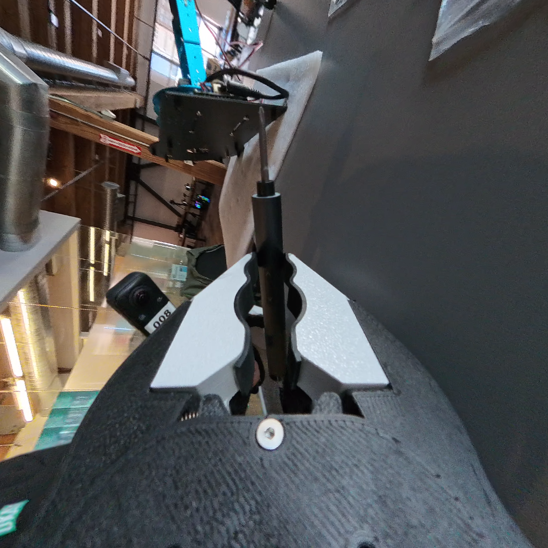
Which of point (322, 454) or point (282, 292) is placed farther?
point (282, 292)

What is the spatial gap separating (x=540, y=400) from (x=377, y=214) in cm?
8.9

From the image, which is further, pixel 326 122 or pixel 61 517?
pixel 326 122

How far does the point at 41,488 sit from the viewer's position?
0.853 ft

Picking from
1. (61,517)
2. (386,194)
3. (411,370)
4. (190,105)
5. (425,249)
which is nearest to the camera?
(61,517)

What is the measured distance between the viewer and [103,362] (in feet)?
6.955

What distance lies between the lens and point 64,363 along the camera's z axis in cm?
481.5

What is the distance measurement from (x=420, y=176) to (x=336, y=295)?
0.065m

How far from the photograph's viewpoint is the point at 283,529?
0.038m

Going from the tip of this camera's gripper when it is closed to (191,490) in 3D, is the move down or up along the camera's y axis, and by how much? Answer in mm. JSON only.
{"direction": "down", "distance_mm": 53}

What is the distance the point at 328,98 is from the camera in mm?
185

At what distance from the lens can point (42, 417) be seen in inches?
168.45

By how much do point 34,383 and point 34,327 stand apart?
132.8cm

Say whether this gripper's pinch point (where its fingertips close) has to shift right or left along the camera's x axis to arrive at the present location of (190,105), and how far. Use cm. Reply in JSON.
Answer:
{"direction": "left", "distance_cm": 8.3}

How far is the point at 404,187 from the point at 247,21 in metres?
6.329

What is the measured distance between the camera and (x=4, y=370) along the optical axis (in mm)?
3533

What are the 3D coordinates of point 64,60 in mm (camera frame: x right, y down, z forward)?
(-2837, -2891, 3108)

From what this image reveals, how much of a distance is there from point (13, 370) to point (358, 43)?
16.080 ft

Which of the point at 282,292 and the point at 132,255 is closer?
the point at 282,292

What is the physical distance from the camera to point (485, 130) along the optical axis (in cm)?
8.2

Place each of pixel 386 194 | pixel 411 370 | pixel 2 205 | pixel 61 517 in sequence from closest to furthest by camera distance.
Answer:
pixel 61 517 < pixel 411 370 < pixel 386 194 < pixel 2 205

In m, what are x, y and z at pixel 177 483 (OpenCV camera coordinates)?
(-0.018, 0.039, 0.043)

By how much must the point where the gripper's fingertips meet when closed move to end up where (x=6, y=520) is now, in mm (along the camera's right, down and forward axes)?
(-270, 263, 80)

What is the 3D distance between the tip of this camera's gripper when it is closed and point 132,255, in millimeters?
3977

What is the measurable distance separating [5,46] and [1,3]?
134.2cm

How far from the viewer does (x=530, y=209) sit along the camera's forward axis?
6.8 cm

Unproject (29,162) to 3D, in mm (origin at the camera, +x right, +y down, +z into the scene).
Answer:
(-2395, -1093, 2256)
